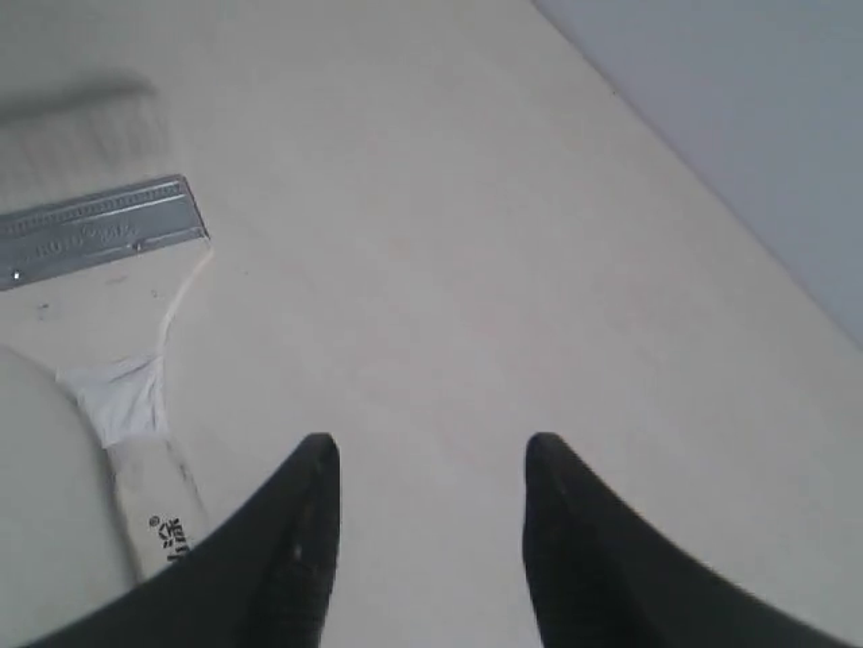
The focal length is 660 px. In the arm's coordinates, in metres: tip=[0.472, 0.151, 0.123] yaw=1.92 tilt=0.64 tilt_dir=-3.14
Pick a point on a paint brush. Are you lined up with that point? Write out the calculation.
Paint brush: at (100, 235)
Where the gripper would land if it went straight down: (329, 471)
Offset right in the image ≈ -0.090 m
Offset up in the image ≈ 0.084 m
Image right, in the arm's axes = (cos(yaw), sin(yaw)) = (cos(1.92), sin(1.92)) = (-0.342, 0.940)
Image up, in the arm's axes = (-sin(yaw), cos(yaw)) = (-0.940, -0.342)
Move = offset right × image right + offset up × image up = -0.090 × (-0.342, 0.940) + 0.084 × (-0.940, -0.342) = (-0.048, -0.113) m
Target = tip + move = (0.472, 0.151) + (-0.048, -0.113) = (0.424, 0.038) m
Distance to move = √((-0.048)² + (-0.113)²) = 0.123 m
Lined up (within 0.02 m)? 0.123 ≥ 0.02, so no
